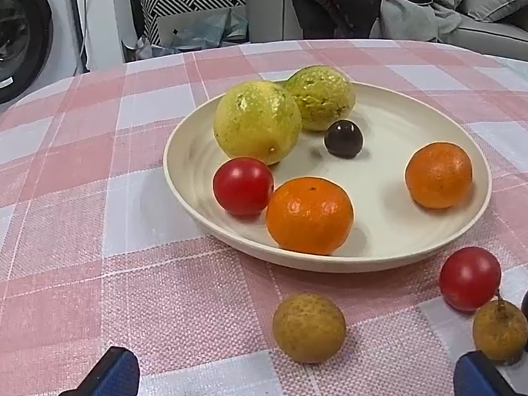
Query: Is a rightward sweep from the image centre the one that risks meeting the cream plate at x=395, y=232?
Result: Yes
Query: To set a cup at the far right of the pair in the image, next to which object should it go, the red tomato at x=242, y=182 or the dark grape at x=344, y=138?
Result: The dark grape
Query: Which image direction, right or left, takes a centred tool away from the cream plate at x=395, y=232?
Result: Left
Query: If objects in the photo were listed from top to bottom, which of the speckled brown round fruit at x=306, y=323 or the dark grape at x=344, y=138 would come later?
Result: The speckled brown round fruit
Query: If this photo were flipped left to right, would the red tomato at x=242, y=182 appear to the right or left of the dark grape at x=344, y=138?
Result: Right
